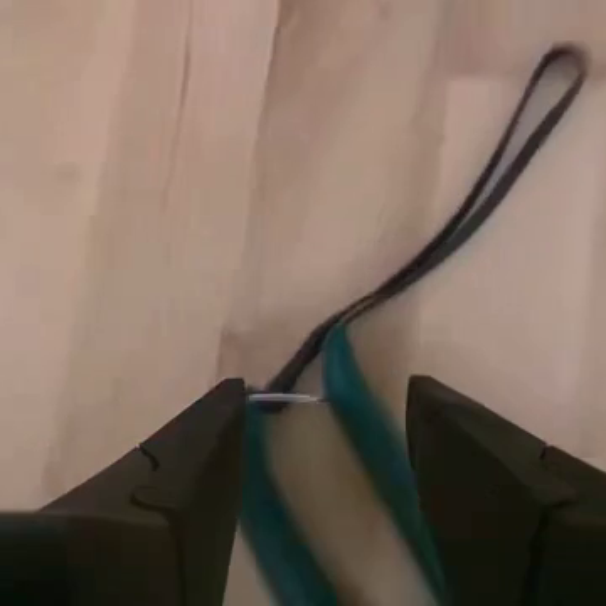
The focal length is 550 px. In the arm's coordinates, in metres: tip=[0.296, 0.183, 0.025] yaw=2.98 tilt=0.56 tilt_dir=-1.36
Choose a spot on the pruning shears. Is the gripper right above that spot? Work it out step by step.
Pruning shears: pixel (371, 431)
Where the gripper would land: (345, 396)
Offset right in the image: about 0.005 m
Offset up in the image: about -0.008 m
Image right, in the arm's axes = (cos(yaw), sin(yaw)) = (cos(2.98), sin(2.98)) = (-0.987, 0.161)
Image up, in the arm's axes = (-sin(yaw), cos(yaw)) = (-0.161, -0.987)
Move = offset right * image right + offset up * image up = 0.005 * (-0.987, 0.161) + (-0.008) * (-0.161, -0.987) = (-0.004, 0.009) m
Target = tip + move = (0.296, 0.183) + (-0.004, 0.009) = (0.292, 0.192) m
Length of the move = sqrt((-0.004)^2 + 0.009^2) = 0.010 m
Lined up (within 0.02 m)? 0.010 < 0.02, so yes
